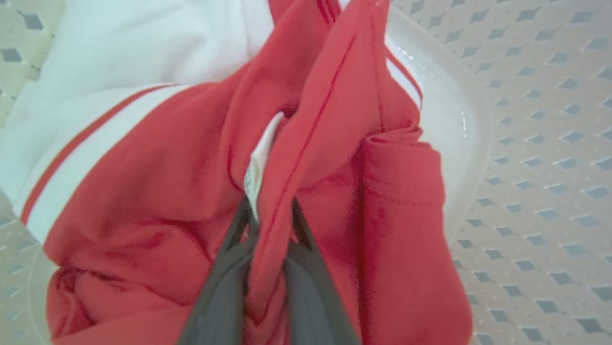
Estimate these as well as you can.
| the spot at pixel (567, 230) camera distance | 12.7cm |
| estimated depth of the spot at pixel (556, 303) | 12.1cm |
| camera-to-spot at pixel (527, 300) distance | 13.1cm |
| estimated depth of the spot at pixel (602, 227) | 11.6cm |
| the spot at pixel (578, 318) depth from viewpoint | 11.3cm |
